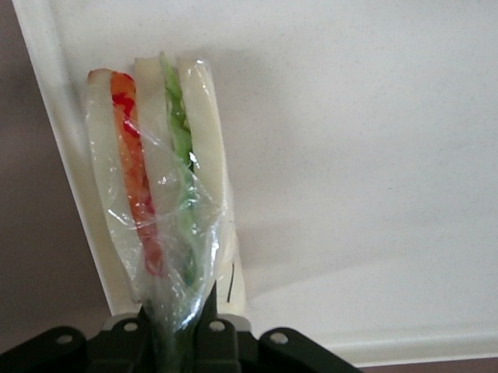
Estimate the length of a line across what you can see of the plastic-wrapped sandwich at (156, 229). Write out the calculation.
Real size ≈ 4.5 cm
Endpoints: (111, 237), (232, 218)
Apparent size = √((232 - 111)² + (237 - 218)²) = 122 px
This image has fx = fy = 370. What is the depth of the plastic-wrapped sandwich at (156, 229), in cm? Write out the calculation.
Depth = focal length · real size / apparent size = 370 · 4.5 / 122 = 13.6 cm
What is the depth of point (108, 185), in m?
0.139
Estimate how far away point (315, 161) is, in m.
0.191
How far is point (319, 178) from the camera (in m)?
0.195
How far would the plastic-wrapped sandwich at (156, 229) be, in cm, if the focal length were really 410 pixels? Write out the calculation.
Depth = focal length · real size / apparent size = 410 · 4.5 / 122 = 15.1 cm
